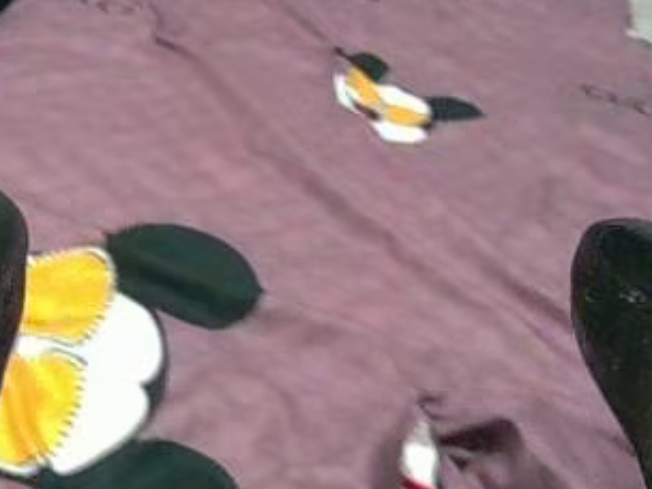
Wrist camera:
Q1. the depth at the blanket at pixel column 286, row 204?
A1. 59.5 centimetres.

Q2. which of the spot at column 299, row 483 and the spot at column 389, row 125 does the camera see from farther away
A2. The spot at column 389, row 125.

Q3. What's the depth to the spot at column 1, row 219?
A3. 9.2 centimetres.

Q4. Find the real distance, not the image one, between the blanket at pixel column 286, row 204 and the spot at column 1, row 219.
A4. 50.4 centimetres.

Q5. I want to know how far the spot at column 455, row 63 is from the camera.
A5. 81.1 centimetres.

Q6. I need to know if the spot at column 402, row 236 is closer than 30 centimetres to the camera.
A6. No.

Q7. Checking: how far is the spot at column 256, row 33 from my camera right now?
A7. 78.4 centimetres.

